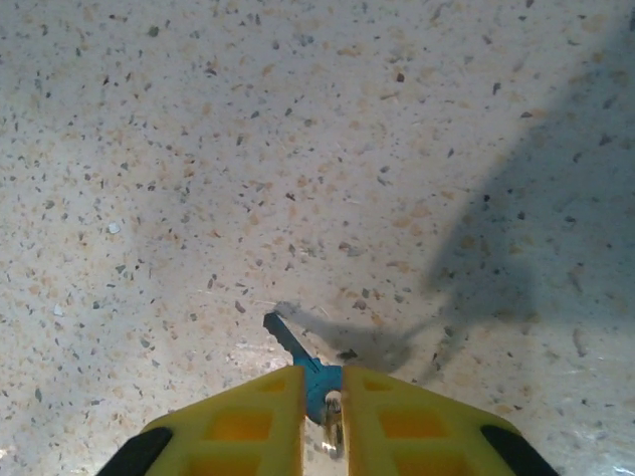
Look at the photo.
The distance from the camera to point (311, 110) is 10 cm.
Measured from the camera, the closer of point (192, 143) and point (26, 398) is point (192, 143).
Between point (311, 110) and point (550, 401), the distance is 9 cm.
